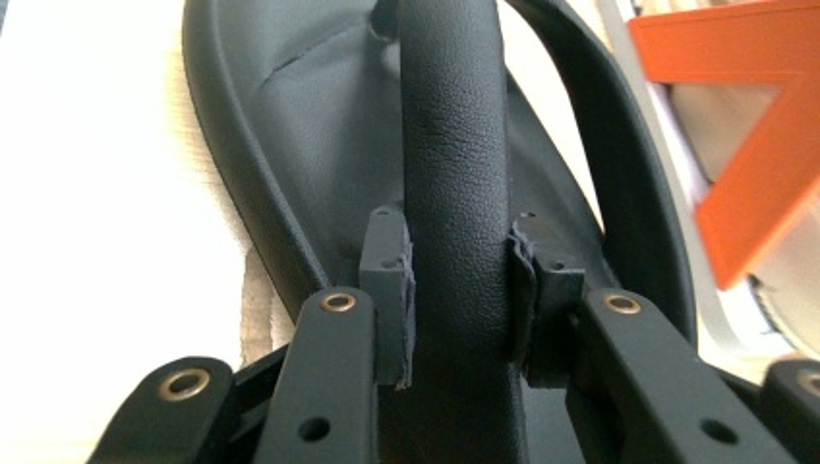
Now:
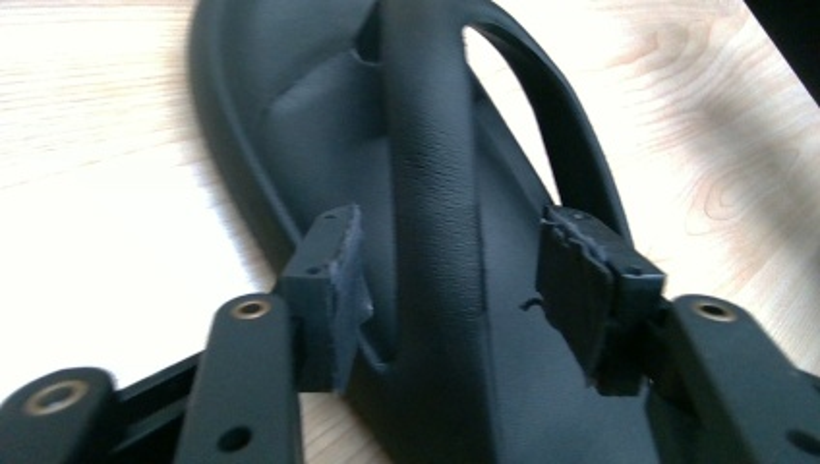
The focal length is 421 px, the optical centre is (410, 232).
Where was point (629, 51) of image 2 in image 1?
out of view
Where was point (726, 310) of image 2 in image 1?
on the gripper
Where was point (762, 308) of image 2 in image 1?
out of view
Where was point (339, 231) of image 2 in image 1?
on the gripper
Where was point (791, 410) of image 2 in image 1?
on the gripper
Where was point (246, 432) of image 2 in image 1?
on the gripper
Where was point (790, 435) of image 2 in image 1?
on the gripper
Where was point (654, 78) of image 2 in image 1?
out of view
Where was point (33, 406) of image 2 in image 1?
on the gripper
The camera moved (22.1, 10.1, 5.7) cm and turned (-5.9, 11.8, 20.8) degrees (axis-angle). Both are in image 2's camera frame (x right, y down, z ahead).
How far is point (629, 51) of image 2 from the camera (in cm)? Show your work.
Match in image 1: out of view, so can't triangulate
Depth by eye ≈ 29.1 cm
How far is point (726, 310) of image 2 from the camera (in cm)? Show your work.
Match in image 1: it moves with the camera, so can't triangulate
Depth by eye ≈ 6.9 cm
